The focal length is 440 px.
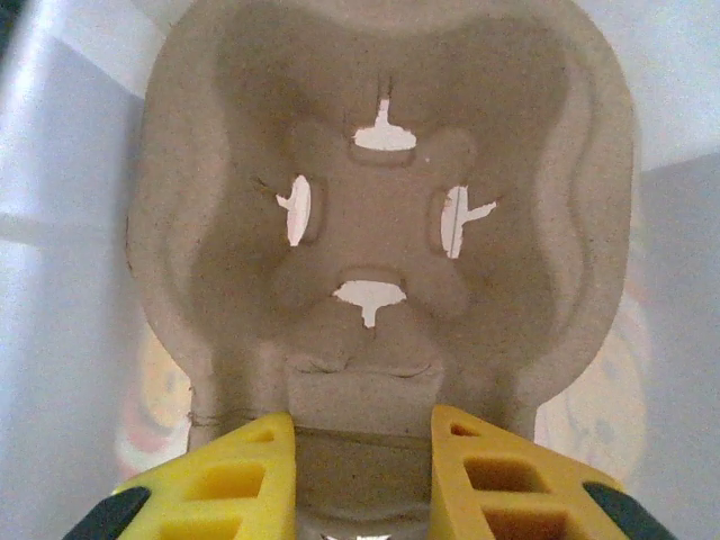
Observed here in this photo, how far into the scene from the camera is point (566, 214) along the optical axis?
0.092 metres

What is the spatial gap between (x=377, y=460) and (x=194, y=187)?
6.7 cm

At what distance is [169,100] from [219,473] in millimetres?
73

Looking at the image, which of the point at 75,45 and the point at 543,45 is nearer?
the point at 543,45

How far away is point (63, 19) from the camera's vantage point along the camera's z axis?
8.64 inches

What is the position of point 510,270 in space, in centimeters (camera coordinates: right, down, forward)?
(3.8, 0.0, 10.8)

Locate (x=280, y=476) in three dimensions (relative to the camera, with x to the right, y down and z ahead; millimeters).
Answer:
(-11, 31, 67)

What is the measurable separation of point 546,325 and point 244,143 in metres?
0.081

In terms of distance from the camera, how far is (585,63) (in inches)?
3.58

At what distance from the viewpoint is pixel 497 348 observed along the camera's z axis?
0.098m

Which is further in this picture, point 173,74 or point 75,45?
point 75,45

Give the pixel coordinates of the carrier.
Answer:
(383, 225)

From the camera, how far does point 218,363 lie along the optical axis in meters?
0.091

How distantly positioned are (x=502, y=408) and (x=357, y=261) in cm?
7.8

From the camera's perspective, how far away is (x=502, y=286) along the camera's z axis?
112 millimetres

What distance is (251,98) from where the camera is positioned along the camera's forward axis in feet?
0.362

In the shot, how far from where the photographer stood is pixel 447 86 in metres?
0.121

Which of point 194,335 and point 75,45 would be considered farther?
point 75,45
